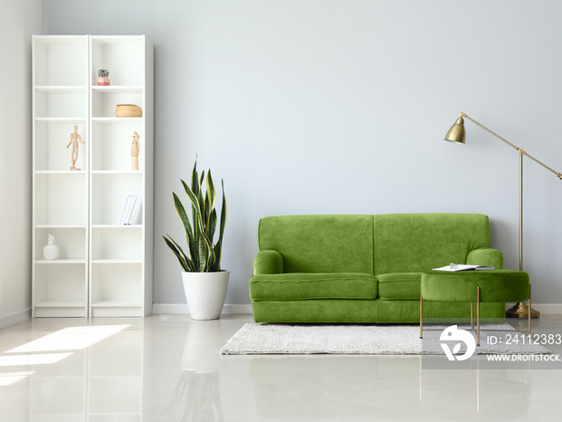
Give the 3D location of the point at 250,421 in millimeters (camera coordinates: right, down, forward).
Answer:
(-113, 776, 2246)

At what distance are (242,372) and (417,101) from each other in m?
3.11

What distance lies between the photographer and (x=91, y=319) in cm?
497

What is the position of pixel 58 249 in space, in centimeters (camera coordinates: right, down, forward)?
(-191, 33, 522)

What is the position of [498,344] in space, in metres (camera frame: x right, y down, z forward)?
(1.28, 0.79, 3.61)

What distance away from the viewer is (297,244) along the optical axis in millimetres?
4981

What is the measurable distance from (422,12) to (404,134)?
1.05 metres

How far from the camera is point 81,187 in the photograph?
210 inches

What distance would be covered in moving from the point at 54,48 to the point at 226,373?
3.66m

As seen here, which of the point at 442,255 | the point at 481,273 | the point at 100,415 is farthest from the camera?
the point at 442,255

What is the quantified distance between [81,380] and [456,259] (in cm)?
308

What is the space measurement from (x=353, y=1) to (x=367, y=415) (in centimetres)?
392

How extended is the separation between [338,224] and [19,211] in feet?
8.51

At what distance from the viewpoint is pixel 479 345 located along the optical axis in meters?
3.57

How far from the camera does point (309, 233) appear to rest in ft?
16.3

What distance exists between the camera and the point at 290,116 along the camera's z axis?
5.28 meters

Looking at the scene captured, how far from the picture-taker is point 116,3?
5.39 m

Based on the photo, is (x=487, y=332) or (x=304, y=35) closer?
(x=487, y=332)

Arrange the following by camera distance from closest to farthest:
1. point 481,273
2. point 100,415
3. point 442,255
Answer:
point 100,415 → point 481,273 → point 442,255

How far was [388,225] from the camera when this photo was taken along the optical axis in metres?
4.94

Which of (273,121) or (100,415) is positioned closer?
(100,415)

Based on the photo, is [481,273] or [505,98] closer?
[481,273]

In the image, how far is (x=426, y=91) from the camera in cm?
520
